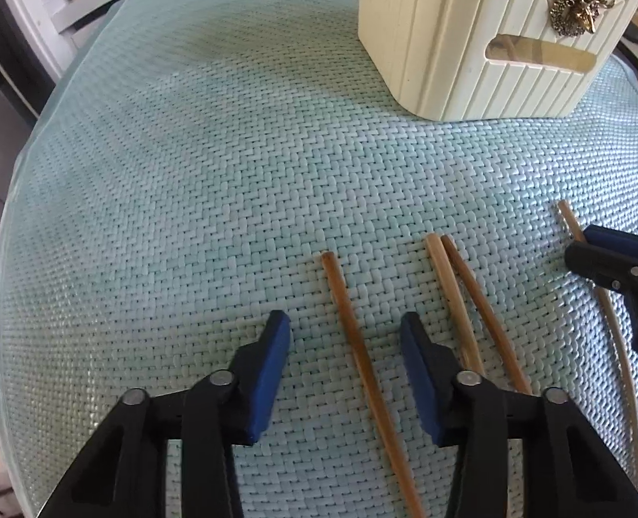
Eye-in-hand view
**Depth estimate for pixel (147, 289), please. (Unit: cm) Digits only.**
13.7

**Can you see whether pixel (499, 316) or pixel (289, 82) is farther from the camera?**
pixel (289, 82)

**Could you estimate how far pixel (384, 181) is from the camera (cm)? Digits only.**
14.8

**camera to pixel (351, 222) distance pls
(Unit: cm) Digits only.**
14.1

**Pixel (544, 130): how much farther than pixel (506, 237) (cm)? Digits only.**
2.2

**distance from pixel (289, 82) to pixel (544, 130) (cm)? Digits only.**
17.8

